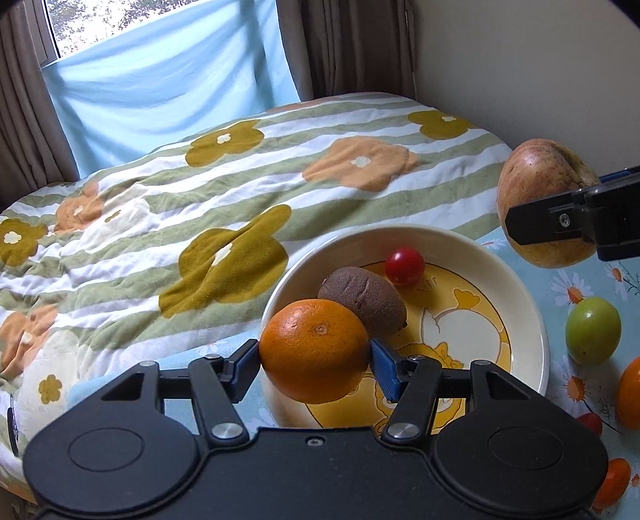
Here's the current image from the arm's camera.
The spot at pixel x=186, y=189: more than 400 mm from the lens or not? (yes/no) yes
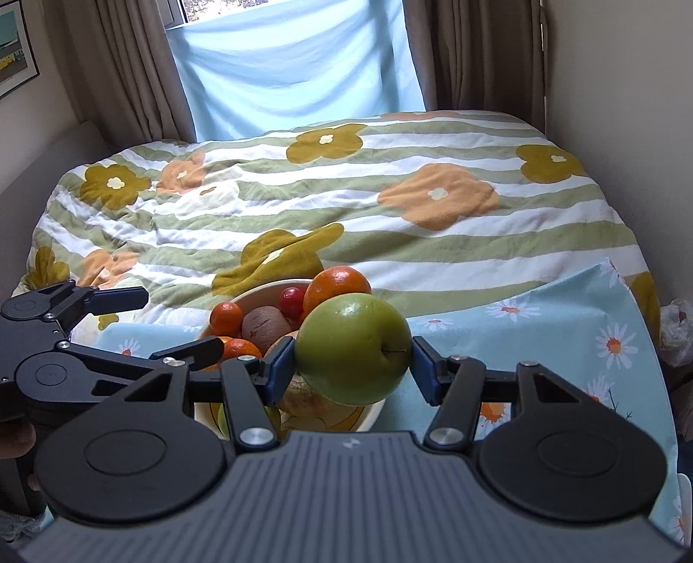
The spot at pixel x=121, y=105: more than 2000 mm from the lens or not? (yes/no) no
